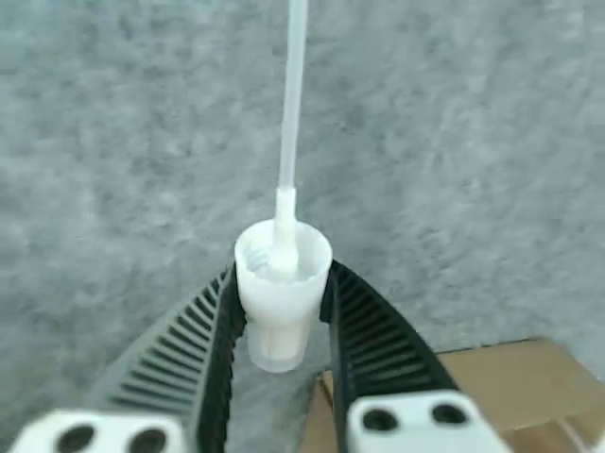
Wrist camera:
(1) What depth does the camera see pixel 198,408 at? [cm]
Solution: 8 cm
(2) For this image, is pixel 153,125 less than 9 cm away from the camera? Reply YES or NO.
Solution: NO
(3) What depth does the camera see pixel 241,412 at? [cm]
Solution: 20 cm
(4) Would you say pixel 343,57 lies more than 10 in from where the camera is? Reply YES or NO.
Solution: NO
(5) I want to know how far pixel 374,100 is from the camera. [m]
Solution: 0.15 m
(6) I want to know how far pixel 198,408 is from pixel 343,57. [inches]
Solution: 5 in
